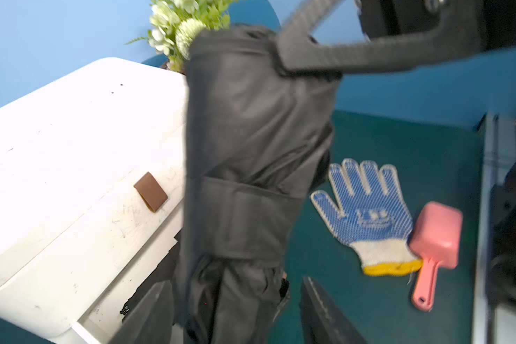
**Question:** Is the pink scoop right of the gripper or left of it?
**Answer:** The side of the gripper that the pink scoop is on is the right.

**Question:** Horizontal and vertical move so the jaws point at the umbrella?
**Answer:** To face the umbrella head-on, the hand should translate 0.5 cm right and 4.5 cm up.

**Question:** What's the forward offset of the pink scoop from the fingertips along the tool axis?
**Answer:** The fingertips would draw even with the pink scoop after a forward move of 15.6 cm.

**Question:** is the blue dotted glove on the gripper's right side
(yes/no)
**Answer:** Yes

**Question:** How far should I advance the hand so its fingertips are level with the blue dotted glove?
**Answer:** Along where the gripper points, the separation between its tips and the blue dotted glove is 23.2 cm.

